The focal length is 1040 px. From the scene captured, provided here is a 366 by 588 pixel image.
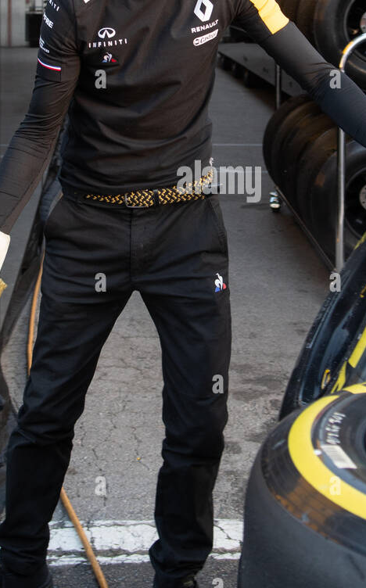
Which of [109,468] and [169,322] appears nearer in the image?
[169,322]

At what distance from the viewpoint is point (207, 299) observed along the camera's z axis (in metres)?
2.69

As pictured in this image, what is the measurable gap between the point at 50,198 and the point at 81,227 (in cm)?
475

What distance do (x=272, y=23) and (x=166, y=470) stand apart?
1222 millimetres

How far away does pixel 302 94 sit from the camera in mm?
7154

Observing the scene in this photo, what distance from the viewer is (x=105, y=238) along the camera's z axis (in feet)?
8.67

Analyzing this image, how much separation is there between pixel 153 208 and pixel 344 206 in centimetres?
301

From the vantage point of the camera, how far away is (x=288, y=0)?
255 inches

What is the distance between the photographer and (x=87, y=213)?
2.64 meters

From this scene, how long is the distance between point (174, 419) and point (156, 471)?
3.41 ft

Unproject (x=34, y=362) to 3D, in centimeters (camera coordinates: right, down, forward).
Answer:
(-39, 18, 275)

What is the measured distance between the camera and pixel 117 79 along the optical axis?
252 cm

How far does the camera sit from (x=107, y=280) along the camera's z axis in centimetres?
268

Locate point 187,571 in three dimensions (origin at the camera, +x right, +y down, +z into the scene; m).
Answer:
(0.01, 0.74, 2.83)

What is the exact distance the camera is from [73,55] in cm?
249

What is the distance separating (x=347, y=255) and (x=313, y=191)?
415 mm

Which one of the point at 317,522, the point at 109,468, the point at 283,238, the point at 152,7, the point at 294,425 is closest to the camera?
the point at 317,522

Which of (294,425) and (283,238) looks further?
(283,238)

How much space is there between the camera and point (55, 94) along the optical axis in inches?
98.9

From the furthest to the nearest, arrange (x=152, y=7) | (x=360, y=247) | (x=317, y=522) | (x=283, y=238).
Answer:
(x=283, y=238) > (x=360, y=247) > (x=152, y=7) > (x=317, y=522)

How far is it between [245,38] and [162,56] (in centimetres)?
889

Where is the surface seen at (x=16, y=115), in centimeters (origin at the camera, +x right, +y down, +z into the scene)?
(-65, -70, 404)
